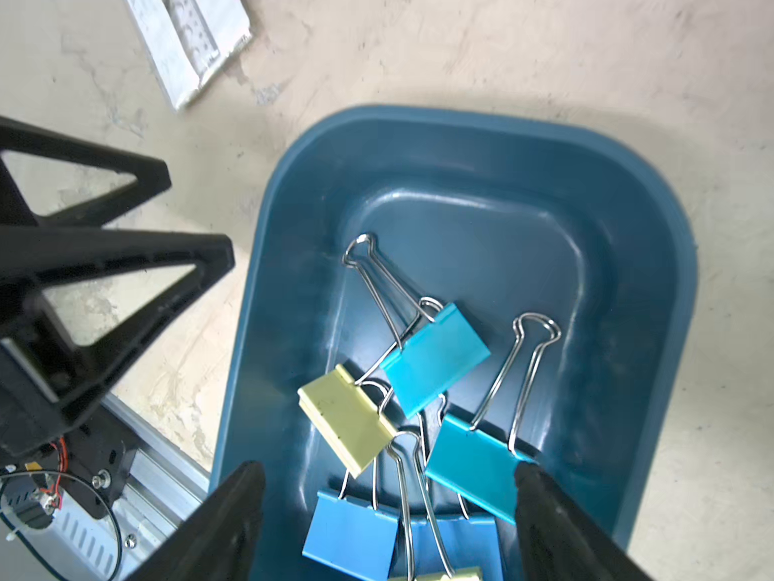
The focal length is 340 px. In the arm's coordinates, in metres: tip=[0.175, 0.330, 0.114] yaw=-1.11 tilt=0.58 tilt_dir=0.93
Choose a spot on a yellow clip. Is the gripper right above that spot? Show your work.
Yellow clip: pixel (338, 406)
Spot straight below the gripper: (439, 398)
Gap right in the picture ≈ -0.052 m
Gap up in the picture ≈ -0.004 m
Picture right, in the arm's axes = (cos(yaw), sin(yaw)) = (cos(-1.11), sin(-1.11)) = (0.445, -0.896)
Picture up, in the arm's axes = (-sin(yaw), cos(yaw)) = (0.896, 0.445)
Move = gap right × picture right + gap up × picture up = -0.052 × (0.445, -0.896) + (-0.004) × (0.896, 0.445) = (-0.027, 0.045) m
New position = tip + move = (0.175, 0.330) + (-0.027, 0.045) = (0.148, 0.375) m
Distance to move = √((-0.027)² + 0.045²) = 0.052 m
Lined up (within 0.02 m)? 0.052 ≥ 0.02, so no
